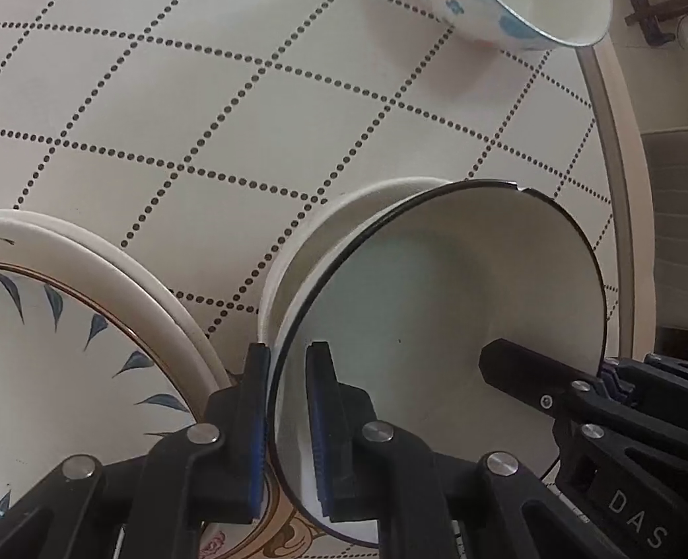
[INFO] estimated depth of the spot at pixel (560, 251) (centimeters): 11.8
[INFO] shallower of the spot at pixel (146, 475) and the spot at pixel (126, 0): spot at pixel (146, 475)
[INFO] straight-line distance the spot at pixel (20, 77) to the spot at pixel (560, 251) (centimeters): 24.2
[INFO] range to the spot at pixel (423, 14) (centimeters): 18.0
